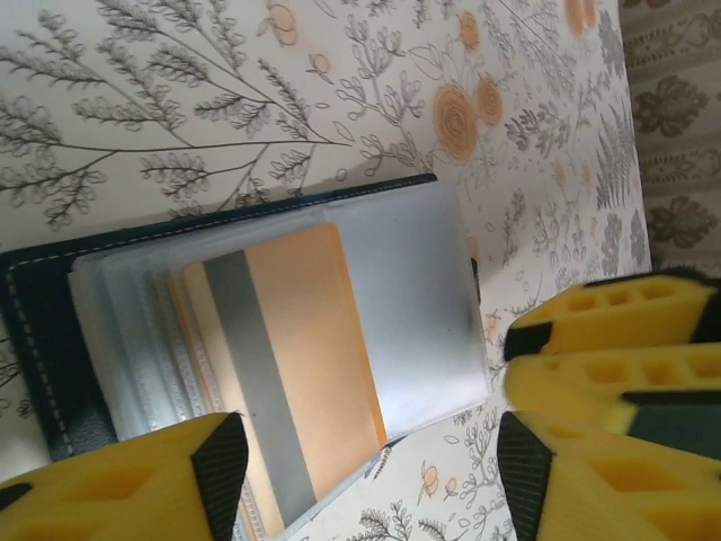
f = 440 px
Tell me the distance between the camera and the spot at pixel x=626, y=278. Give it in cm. 16.0 cm.
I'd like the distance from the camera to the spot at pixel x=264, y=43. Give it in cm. 14.7 cm.
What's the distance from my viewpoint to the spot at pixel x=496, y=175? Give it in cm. 25.6 cm.
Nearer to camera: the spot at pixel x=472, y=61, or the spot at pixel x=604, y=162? The spot at pixel x=472, y=61.
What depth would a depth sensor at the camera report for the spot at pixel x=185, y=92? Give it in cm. 12.8 cm.
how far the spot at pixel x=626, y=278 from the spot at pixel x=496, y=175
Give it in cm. 11.5 cm.
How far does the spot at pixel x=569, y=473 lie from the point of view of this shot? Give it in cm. 6.4 cm.
